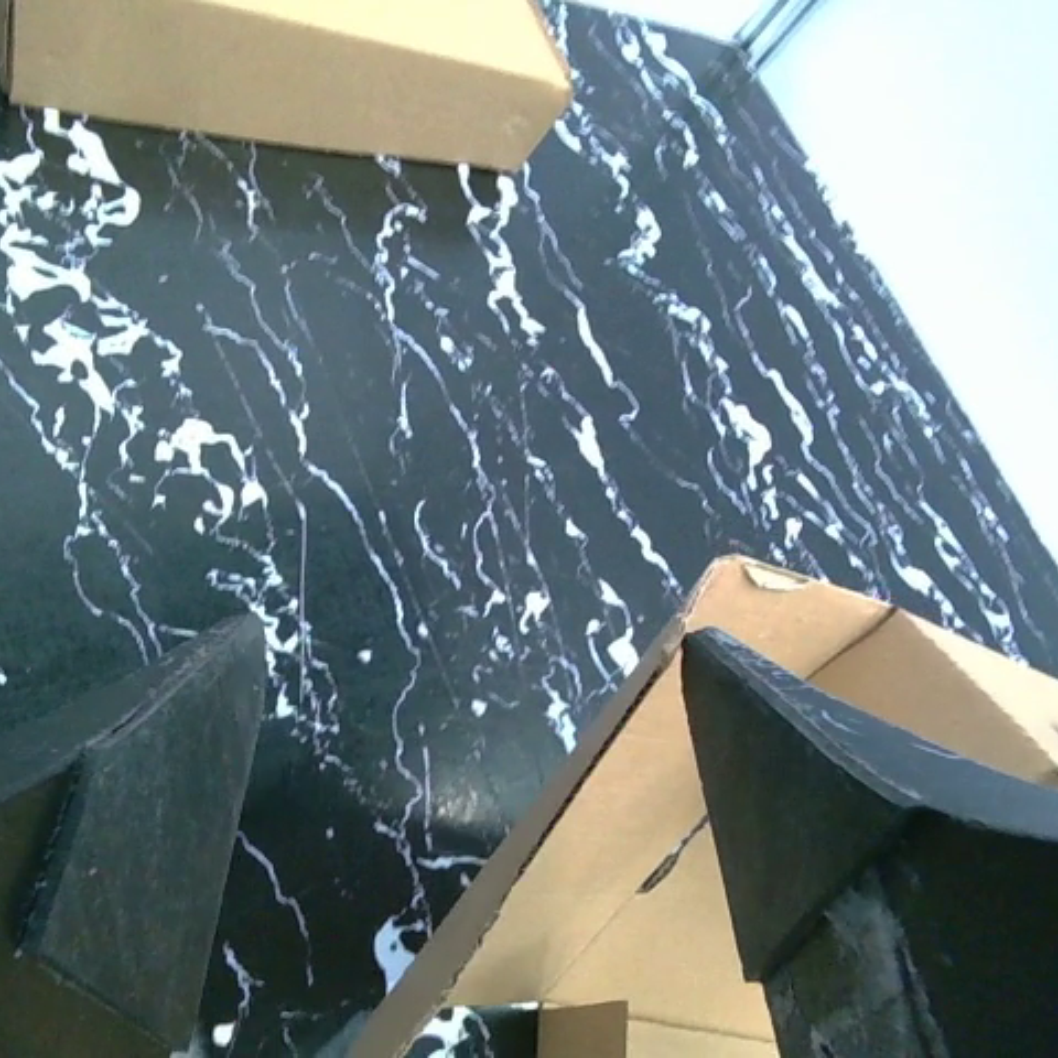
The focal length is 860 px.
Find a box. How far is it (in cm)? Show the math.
Location: (408, 78)
Endpoints: (3, 84), (569, 84)
Span in the image = 569 - 3 = 566 px
True span ≈ 26.0 cm
Depth = focal length * true span / span in the image = 860 * 26.0 / 566 = 39.5 cm
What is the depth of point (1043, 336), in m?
0.64
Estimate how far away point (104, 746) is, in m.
0.09
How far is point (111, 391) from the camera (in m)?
0.31
